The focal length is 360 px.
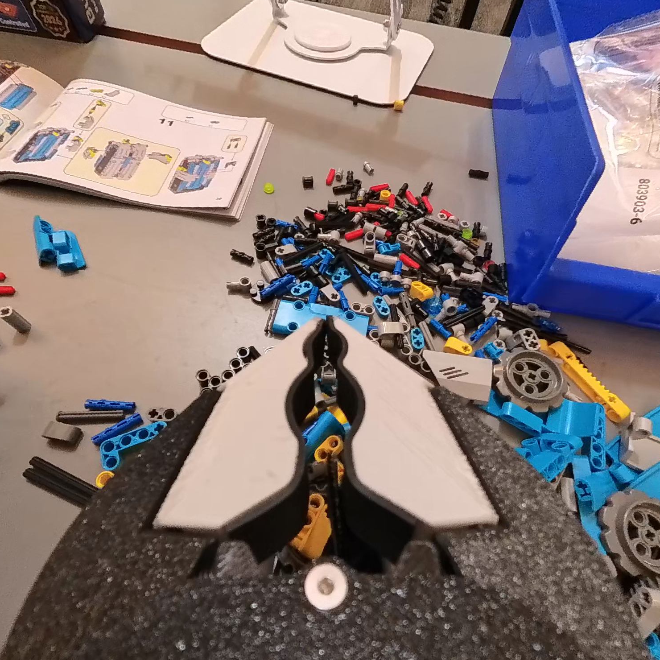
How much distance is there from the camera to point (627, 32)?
273 millimetres

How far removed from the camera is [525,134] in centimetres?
26.7

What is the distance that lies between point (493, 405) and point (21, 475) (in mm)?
246

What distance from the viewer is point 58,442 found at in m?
0.18

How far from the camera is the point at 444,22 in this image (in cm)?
216.8

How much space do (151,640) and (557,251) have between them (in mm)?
215

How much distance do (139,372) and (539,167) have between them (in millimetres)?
269

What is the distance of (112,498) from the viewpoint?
2.59 inches

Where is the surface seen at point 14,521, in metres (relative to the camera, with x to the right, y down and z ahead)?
(-0.143, 0.089, 0.157)

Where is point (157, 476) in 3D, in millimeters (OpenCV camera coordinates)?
(-34, 30, 70)

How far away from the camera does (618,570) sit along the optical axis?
154mm

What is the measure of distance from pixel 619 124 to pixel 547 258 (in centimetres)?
11.6

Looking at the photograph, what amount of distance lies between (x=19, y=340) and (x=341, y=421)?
7.49 inches

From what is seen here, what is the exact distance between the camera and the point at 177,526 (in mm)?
61

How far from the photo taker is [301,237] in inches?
10.38

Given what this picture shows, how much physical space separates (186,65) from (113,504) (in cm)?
44.7

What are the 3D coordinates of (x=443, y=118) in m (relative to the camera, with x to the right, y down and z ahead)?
(0.111, -0.202, 0.368)

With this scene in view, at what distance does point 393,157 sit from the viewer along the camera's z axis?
0.33 metres
